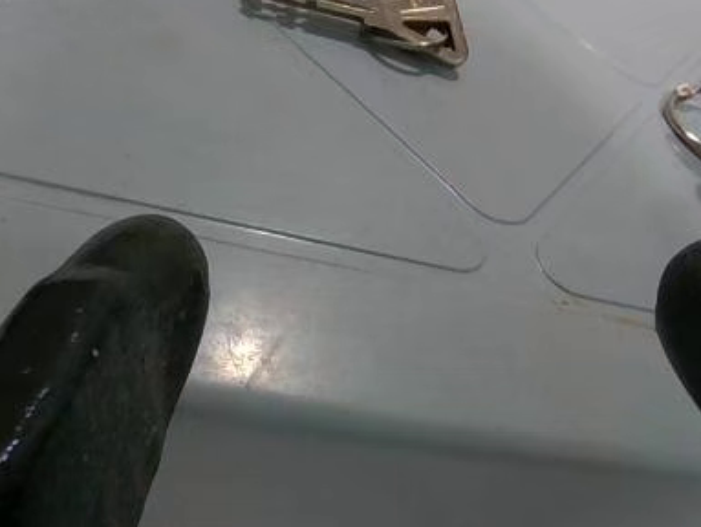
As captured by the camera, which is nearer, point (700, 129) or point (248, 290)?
point (248, 290)

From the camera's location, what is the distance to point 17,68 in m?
0.146

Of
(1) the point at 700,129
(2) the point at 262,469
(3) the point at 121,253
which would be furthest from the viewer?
(1) the point at 700,129

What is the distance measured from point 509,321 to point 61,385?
0.093m

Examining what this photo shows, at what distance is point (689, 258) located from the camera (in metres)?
0.096

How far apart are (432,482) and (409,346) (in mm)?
23

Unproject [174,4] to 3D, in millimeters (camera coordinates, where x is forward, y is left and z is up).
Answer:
(179, 43, 64)

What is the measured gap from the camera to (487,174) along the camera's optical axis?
17.1cm

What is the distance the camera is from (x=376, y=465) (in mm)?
125

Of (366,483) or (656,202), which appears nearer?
(366,483)

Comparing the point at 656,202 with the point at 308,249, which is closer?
the point at 308,249

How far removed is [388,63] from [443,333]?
89mm

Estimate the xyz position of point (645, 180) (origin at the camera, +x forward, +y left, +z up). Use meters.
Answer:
(0.191, -0.078, 0.022)

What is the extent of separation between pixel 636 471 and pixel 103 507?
0.095 m

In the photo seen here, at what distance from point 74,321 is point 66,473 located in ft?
0.045

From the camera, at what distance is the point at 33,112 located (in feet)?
0.456

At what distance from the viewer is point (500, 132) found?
0.611ft

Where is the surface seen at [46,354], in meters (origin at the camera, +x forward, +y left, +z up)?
(0.067, 0.027, -0.008)

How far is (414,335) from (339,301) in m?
0.015

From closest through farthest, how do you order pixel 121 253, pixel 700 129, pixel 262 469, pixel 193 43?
pixel 121 253, pixel 262 469, pixel 193 43, pixel 700 129

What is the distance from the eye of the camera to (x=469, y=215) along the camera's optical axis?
15.9 centimetres

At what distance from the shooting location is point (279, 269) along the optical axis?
0.132 metres

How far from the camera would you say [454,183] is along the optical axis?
0.541ft
